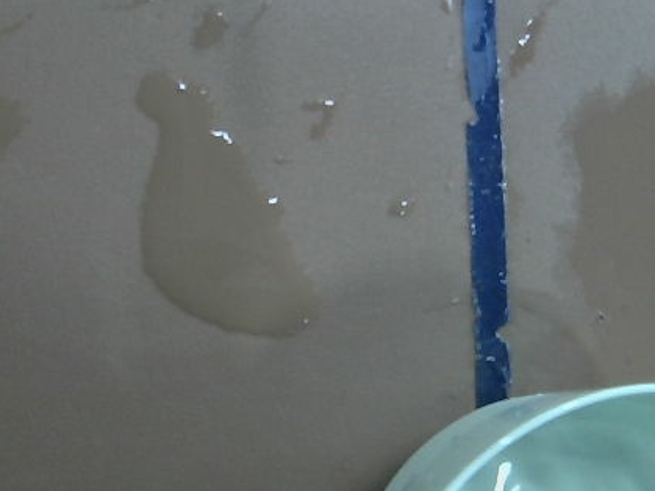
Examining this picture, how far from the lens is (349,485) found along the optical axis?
7.11 inches

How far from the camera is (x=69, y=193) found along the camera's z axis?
16.4 cm

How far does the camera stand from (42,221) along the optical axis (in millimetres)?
163

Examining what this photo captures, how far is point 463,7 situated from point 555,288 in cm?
7.7

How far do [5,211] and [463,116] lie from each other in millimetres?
114

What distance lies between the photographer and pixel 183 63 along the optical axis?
0.171m

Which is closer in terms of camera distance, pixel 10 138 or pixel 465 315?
pixel 10 138

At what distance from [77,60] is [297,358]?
8.6 centimetres

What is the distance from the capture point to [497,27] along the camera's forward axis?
0.634 feet

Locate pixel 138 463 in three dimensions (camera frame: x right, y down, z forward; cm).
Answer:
(-4.4, 5.1, 16.8)

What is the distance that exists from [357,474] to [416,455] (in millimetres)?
16

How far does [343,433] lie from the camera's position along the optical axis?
18.0 centimetres

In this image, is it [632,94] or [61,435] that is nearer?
[61,435]

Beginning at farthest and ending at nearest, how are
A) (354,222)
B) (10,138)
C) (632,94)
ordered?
1. (632,94)
2. (354,222)
3. (10,138)

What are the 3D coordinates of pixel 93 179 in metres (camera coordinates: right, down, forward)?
(-0.054, -0.015, 0.166)

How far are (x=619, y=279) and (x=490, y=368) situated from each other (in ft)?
0.147

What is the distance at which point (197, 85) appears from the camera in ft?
0.565

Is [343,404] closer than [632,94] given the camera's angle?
Yes

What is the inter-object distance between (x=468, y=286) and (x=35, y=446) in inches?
4.40

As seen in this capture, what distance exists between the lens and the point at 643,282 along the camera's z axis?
0.202 metres

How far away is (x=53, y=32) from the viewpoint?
16.4 centimetres

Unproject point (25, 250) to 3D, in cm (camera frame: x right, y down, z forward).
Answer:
(-6.8, 0.1, 16.2)

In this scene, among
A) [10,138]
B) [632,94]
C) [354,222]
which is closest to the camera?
[10,138]
